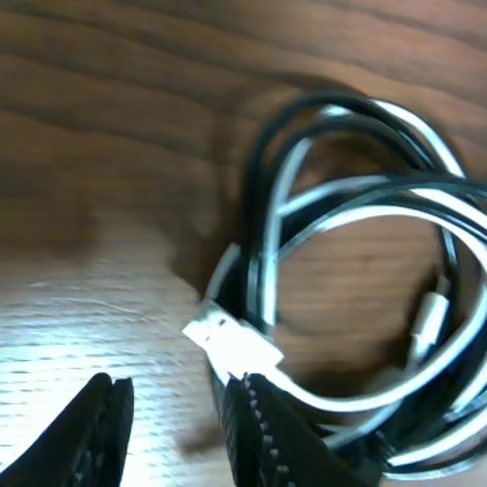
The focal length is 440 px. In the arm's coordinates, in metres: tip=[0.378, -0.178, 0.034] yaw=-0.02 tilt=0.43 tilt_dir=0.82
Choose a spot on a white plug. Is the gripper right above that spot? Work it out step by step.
White plug: at (232, 345)
Spot straight below the gripper: (137, 334)
Gap right in the image ≈ 0.022 m
Gap up in the image ≈ 0.003 m
Image right, in the arm's axes = (cos(yaw), sin(yaw)) = (cos(-0.02), sin(-0.02)) = (1.000, -0.020)
Image up, in the arm's axes = (-sin(yaw), cos(yaw)) = (0.020, 1.000)
Move = gap right × image right + gap up × image up = 0.022 × (1.000, -0.020) + 0.003 × (0.020, 1.000) = (0.022, 0.003) m
New position = tip + move = (0.378, -0.178) + (0.022, 0.003) = (0.400, -0.175) m
Length of the move = √(0.022² + 0.003²) = 0.022 m
Lined up (within 0.02 m)? 0.022 ≥ 0.02, so no
